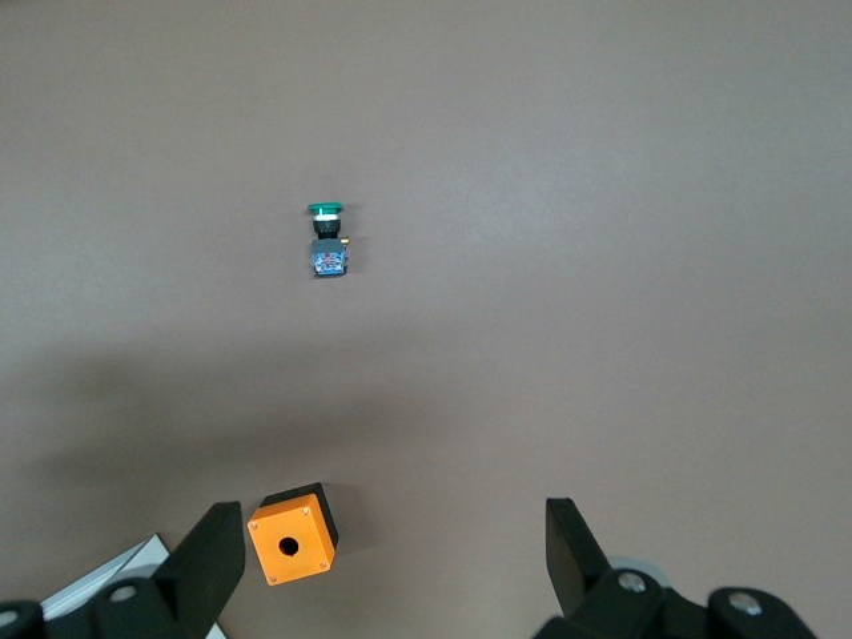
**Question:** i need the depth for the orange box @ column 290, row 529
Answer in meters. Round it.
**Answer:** 0.55 m

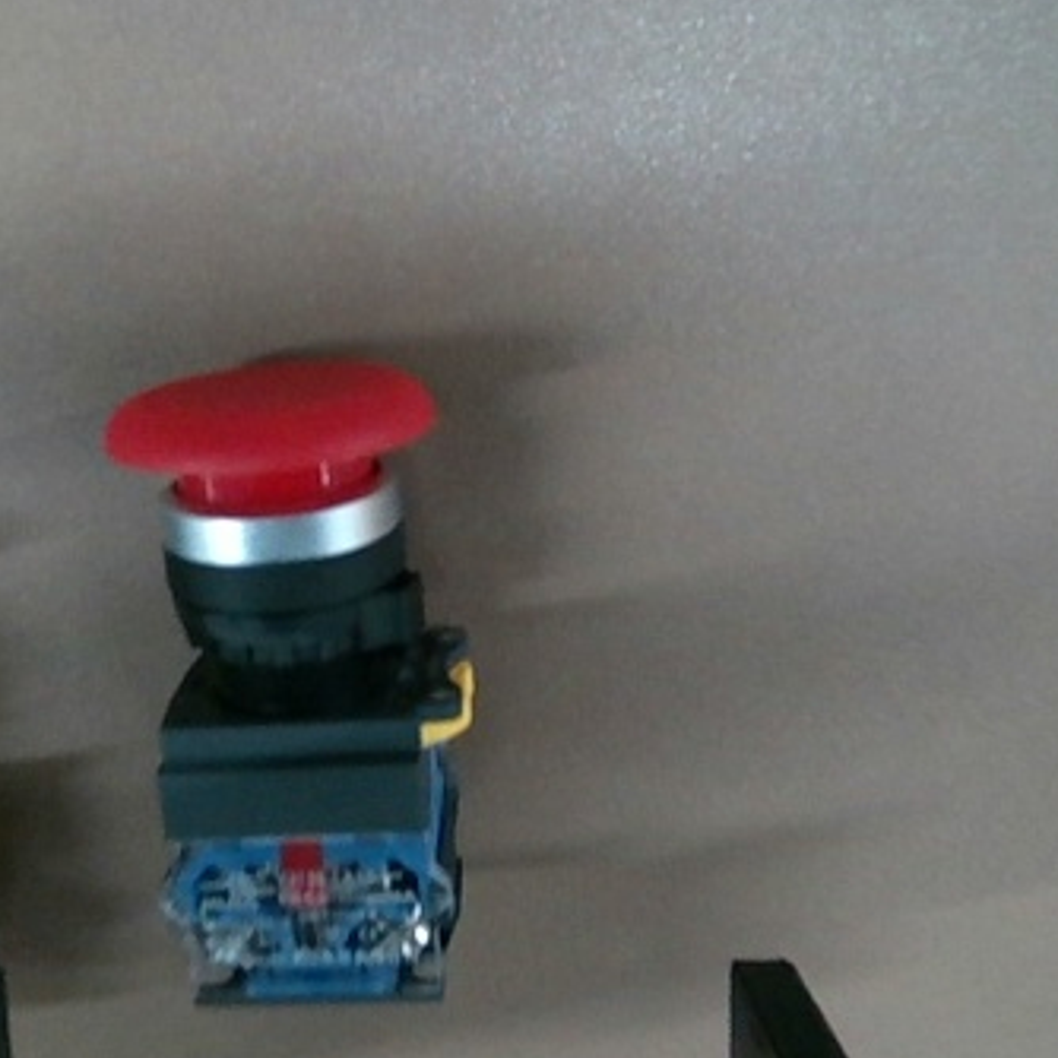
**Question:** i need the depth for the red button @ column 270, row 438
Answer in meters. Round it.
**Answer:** 0.14 m

